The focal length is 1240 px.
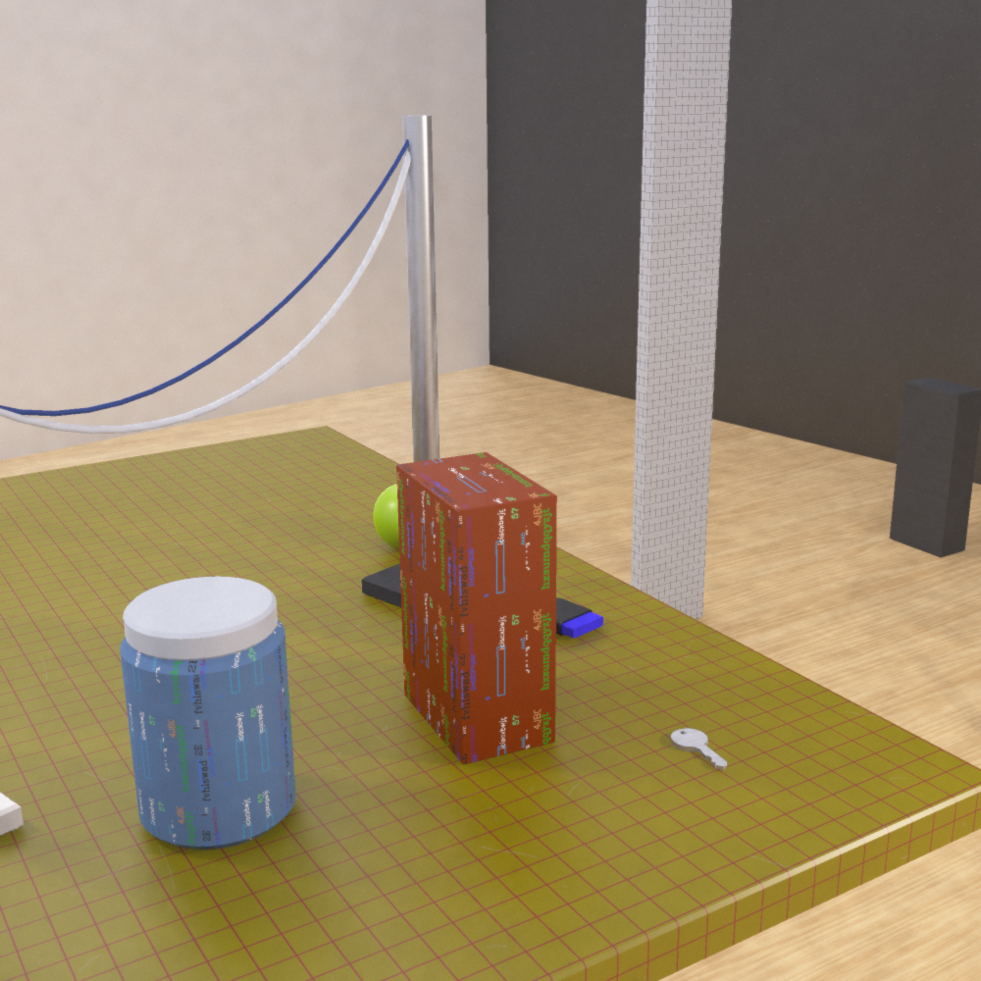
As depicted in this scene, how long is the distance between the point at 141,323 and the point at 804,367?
2008mm

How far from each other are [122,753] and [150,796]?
0.110 m

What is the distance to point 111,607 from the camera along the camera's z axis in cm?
95.3

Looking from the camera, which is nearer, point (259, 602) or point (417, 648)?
point (259, 602)

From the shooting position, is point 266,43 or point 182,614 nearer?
point 182,614

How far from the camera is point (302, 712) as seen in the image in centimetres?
79.1

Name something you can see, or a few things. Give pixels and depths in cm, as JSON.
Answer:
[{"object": "box", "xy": [479, 603], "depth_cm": 70.1}, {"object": "jar", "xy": [208, 711], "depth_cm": 62.0}]

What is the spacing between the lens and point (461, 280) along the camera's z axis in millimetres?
4573

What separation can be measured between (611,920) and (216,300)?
11.709 ft

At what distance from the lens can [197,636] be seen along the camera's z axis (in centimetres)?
61.1

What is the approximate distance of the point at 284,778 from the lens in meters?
0.664

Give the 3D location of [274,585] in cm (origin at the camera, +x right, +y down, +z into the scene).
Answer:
(-17.4, 7.6, 99.3)

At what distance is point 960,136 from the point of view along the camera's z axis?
3137mm

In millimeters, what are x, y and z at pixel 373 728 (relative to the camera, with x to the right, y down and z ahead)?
(-73, 148, 771)

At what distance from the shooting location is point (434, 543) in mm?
719

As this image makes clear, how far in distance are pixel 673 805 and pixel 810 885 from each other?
85mm

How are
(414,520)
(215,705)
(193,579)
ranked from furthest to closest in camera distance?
(414,520) > (193,579) > (215,705)

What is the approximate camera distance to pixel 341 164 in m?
4.125
